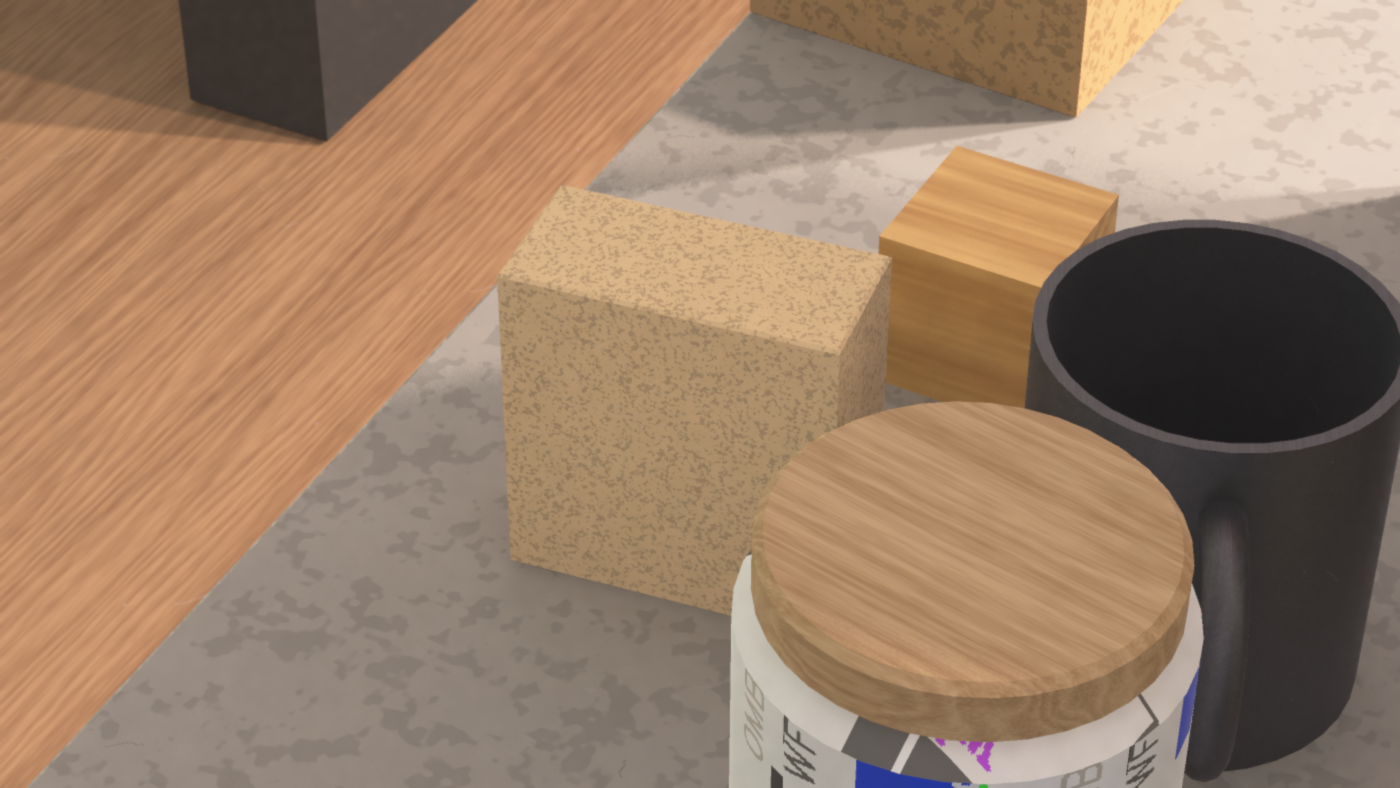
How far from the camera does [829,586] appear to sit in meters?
0.565

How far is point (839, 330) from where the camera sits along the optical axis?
672mm

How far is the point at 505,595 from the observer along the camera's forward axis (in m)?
0.732

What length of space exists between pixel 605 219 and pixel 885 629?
0.581ft

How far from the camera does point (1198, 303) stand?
0.703 meters

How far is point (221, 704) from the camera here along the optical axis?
704mm

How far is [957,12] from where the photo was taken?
2.920 feet

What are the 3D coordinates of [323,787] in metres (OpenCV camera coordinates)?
(-0.083, 0.087, 0.684)

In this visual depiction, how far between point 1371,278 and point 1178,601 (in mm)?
141

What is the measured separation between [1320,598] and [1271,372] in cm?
6.7

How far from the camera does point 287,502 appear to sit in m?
1.713

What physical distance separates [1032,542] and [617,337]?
0.143m

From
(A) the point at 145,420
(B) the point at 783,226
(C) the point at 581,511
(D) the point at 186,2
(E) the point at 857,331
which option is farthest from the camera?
(D) the point at 186,2

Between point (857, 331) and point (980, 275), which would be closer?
point (857, 331)

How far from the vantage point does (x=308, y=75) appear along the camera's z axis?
1.953 meters

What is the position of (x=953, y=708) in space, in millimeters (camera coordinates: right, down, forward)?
(45, 56, 548)

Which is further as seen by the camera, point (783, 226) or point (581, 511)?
point (783, 226)
